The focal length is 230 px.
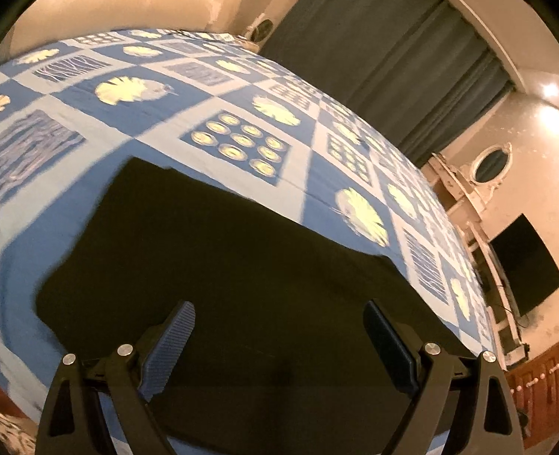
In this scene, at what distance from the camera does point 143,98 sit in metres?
0.280

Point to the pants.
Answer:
(218, 258)

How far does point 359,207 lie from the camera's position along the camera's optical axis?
403 mm

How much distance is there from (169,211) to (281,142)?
0.294m

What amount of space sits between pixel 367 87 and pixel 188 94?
9.208 ft

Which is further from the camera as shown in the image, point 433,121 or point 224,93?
point 433,121

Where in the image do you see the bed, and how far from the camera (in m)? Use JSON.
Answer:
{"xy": [141, 113], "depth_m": 0.255}

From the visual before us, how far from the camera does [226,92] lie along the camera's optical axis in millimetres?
446

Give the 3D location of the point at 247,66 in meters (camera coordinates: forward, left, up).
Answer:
(0.766, 0.129, 0.665)

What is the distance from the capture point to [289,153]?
0.386 m

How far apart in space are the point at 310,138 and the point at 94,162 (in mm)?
446

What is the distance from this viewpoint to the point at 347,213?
358mm

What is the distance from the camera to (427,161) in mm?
2681

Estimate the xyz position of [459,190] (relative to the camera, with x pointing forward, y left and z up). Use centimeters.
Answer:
(190.0, -196.9, 43.7)

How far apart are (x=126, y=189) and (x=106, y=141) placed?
10.3 centimetres

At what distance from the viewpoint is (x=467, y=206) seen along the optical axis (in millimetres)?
1828

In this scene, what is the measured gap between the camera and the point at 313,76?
2.397 meters

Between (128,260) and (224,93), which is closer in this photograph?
(128,260)
